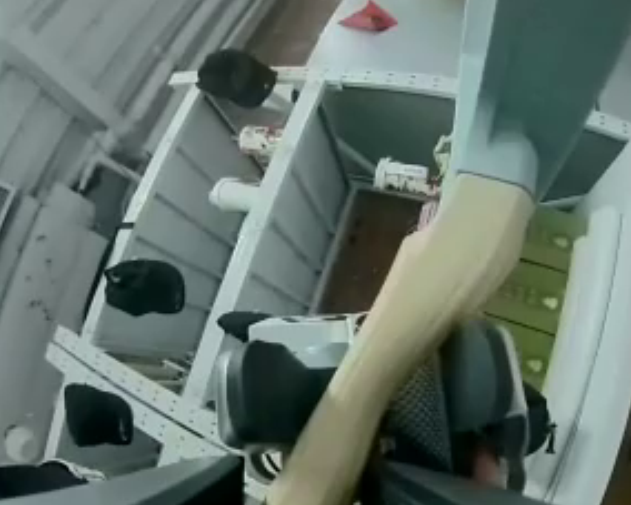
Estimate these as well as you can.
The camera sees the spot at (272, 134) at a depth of 97.8 cm.
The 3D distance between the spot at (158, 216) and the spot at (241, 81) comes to 48.0 cm.
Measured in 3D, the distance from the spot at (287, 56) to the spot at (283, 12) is 55.6 cm.
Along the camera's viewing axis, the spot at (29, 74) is 126.9 cm out.
